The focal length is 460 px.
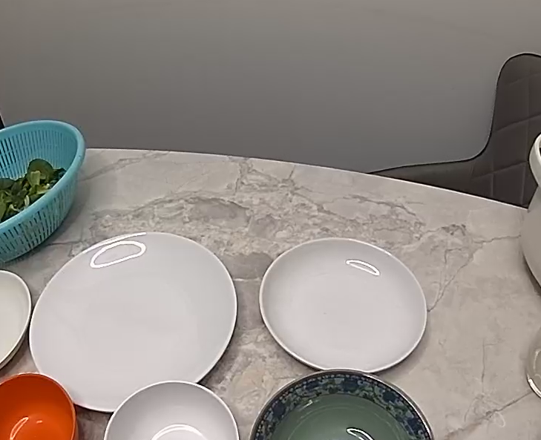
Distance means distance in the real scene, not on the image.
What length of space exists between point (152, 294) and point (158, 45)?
717 mm

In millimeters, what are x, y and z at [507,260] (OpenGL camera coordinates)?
(304, -39, -532)

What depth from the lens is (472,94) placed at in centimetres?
93.0

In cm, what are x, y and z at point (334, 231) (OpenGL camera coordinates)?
(7.8, -1.3, -55.7)

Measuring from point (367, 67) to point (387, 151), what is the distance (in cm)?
22.7

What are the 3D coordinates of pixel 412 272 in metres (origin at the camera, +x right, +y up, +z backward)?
(0.165, -0.057, -0.511)

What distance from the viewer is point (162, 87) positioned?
41.71 inches

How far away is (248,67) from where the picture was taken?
39.14 inches

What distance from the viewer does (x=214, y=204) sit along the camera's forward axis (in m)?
0.591

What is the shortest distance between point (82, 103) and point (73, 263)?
0.767m

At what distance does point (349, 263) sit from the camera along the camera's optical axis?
518mm

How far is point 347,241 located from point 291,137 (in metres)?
0.626

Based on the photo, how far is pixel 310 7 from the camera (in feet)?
2.874

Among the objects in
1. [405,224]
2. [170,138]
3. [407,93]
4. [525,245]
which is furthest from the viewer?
[170,138]

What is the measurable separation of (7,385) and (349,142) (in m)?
0.908

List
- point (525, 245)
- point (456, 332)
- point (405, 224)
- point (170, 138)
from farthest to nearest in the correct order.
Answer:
1. point (170, 138)
2. point (405, 224)
3. point (525, 245)
4. point (456, 332)

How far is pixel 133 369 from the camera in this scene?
41.3cm

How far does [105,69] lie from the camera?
104.0 cm

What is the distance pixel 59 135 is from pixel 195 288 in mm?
325

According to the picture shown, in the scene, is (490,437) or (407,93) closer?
(490,437)

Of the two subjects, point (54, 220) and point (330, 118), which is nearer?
point (54, 220)

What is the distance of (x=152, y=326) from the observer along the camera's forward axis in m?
0.451

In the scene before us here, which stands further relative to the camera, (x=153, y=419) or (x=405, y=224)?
(x=405, y=224)
